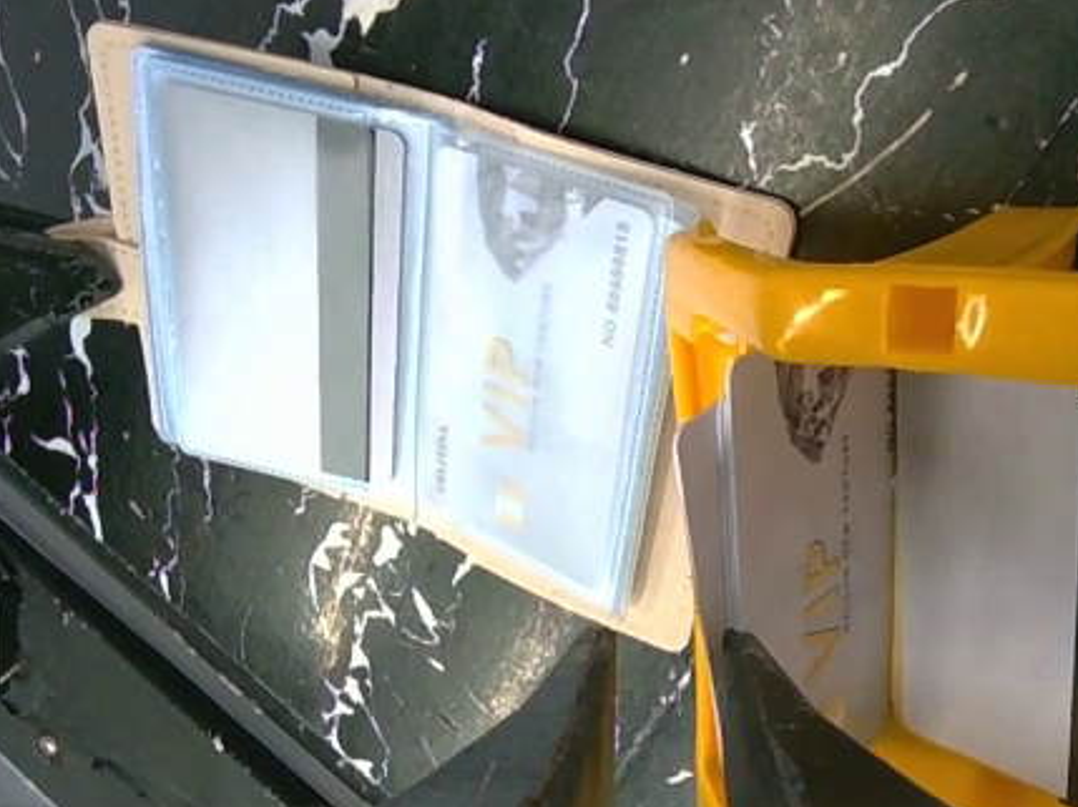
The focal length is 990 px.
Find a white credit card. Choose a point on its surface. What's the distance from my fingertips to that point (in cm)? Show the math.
Where the fingertips would meet: at (671, 654), depth ≈ 14.9 cm
White credit card: at (541, 370), depth ≈ 20.8 cm
Ahead = object depth - fingertip depth = 20.8 - 14.9 = 5.9 cm
Right of the fingertips ≈ -2.8 cm
Down from the fingertips ≈ -5.2 cm
Total distance = √(ahead² + right² + down²) = √(5.9² + (-2.8)² + (-5.2)²) = 8.3 cm
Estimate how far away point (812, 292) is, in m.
0.10
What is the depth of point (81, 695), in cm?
37.6
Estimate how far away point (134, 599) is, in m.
0.34
